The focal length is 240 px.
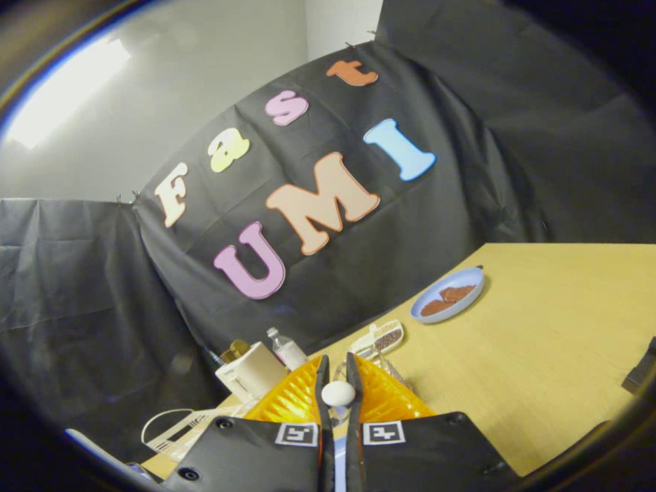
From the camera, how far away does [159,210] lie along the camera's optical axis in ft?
3.754

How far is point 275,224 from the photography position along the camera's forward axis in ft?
3.281

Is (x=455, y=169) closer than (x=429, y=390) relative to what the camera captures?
No

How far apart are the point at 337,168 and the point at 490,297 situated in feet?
2.516

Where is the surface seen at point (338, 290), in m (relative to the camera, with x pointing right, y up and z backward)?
(0.040, -0.200, -0.946)

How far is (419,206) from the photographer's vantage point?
0.835 meters

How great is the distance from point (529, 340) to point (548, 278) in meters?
0.191

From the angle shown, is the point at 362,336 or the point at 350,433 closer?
the point at 350,433

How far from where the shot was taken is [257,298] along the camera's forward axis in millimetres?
1024

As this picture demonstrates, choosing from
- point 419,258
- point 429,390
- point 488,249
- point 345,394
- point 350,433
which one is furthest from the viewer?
point 419,258

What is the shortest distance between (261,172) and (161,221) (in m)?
0.679

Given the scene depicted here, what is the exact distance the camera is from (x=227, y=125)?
42.92 inches

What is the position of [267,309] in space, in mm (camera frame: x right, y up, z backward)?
(-267, -316, -1013)

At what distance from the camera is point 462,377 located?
9.84 inches

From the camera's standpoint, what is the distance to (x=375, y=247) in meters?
0.900

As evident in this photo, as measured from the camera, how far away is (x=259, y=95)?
105.9cm

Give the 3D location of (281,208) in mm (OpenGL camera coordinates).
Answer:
(-195, 180, -991)

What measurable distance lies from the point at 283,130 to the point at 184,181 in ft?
2.028

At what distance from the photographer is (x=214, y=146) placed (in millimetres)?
1100

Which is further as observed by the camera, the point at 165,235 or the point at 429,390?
the point at 165,235

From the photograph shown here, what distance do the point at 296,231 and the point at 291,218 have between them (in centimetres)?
6.2

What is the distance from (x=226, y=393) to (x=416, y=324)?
0.912 meters

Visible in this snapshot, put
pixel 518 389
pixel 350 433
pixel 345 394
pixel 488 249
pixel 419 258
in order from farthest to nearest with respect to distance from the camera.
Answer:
pixel 419 258 > pixel 488 249 > pixel 518 389 > pixel 345 394 > pixel 350 433
